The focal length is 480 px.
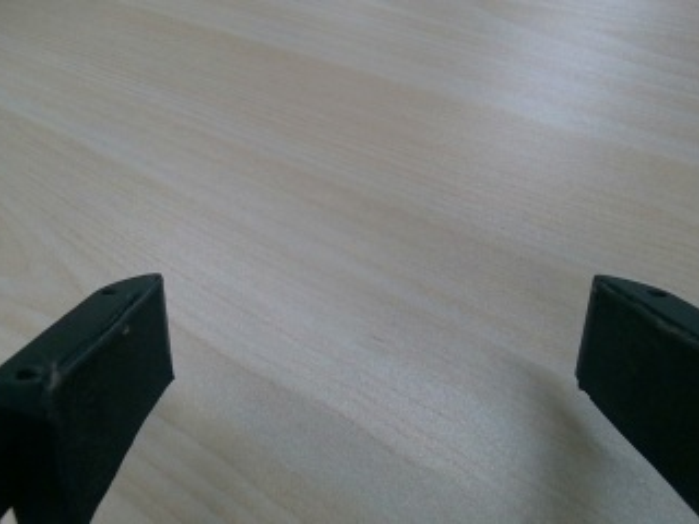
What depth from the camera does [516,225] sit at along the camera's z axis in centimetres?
13.8

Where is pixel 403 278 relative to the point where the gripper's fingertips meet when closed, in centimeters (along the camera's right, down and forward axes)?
(1.0, -0.2, 1.7)

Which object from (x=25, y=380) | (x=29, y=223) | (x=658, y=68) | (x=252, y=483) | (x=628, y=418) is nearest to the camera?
(x=25, y=380)

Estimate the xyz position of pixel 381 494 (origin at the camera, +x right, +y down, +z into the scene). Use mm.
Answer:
(7, 49, 100)

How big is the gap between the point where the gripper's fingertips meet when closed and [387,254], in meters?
0.024

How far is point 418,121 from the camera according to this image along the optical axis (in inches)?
6.50

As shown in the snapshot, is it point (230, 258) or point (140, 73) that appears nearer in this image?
point (230, 258)

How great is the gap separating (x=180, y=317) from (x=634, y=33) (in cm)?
19.6

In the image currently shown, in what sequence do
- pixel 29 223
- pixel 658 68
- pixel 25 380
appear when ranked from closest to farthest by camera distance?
pixel 25 380 → pixel 29 223 → pixel 658 68

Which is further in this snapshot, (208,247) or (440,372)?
(208,247)

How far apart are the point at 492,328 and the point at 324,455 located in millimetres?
51

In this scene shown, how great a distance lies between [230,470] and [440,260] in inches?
2.95

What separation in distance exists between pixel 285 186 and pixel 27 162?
3.84 inches

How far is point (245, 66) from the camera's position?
0.190 m

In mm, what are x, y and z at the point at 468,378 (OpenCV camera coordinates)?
(28, 28, 113)

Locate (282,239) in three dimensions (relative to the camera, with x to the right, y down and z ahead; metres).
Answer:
(-0.020, -0.007, 0.140)

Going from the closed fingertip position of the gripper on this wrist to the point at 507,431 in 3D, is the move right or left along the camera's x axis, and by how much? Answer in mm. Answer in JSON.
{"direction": "right", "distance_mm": 31}

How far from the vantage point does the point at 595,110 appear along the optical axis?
0.534 ft

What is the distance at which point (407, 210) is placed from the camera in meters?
0.143

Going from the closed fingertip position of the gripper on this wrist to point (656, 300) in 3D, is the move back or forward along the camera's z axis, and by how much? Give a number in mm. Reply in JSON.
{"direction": "back", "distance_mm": 34}

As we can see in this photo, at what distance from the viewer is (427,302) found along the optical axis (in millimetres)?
125

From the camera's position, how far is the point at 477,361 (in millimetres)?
116

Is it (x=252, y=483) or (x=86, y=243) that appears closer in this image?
(x=252, y=483)

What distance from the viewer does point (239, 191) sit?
0.151 m

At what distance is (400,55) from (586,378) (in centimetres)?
13.8

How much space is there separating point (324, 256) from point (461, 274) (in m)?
0.038

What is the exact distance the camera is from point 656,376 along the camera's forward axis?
7.5cm
